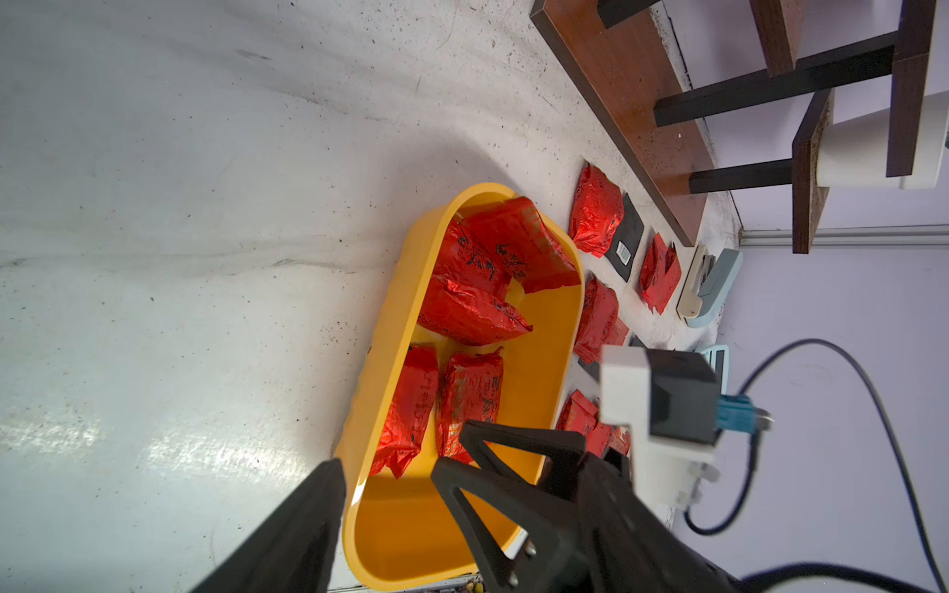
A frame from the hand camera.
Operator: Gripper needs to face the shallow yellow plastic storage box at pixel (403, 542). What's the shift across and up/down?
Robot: Roughly 43 mm left and 160 mm down.
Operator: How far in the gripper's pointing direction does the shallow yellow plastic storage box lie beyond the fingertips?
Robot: Roughly 70 mm ahead of the tips.
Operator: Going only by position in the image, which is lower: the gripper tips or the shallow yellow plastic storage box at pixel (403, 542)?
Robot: The shallow yellow plastic storage box at pixel (403, 542) is lower in the image.
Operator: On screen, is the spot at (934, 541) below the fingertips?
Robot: Yes.
